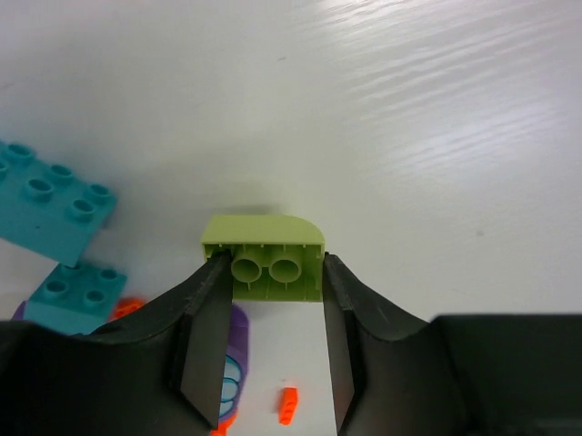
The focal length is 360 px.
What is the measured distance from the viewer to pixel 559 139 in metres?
0.164

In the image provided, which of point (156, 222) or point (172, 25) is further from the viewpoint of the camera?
point (156, 222)

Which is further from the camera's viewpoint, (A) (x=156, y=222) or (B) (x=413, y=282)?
(B) (x=413, y=282)

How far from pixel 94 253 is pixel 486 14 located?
20.1 cm

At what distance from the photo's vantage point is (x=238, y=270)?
0.415 feet

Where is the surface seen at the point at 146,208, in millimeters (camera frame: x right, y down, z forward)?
(-68, -5, 164)

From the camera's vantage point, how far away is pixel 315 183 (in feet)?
0.540

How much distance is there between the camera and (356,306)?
0.088 m

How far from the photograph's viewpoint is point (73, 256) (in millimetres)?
136

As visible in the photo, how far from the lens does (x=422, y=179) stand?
6.63 inches

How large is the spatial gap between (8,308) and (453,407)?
0.738ft

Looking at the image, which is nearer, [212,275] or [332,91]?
[212,275]

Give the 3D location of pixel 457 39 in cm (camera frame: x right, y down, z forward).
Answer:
(6.5, -7.2, 14.1)

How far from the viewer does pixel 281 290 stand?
0.147m

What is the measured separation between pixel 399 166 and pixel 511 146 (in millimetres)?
53

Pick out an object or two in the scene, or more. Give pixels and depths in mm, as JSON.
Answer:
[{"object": "white table", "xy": [409, 109], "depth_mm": 152}]

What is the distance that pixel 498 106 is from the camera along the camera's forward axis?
6.10 inches

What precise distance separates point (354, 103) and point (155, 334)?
0.120 meters
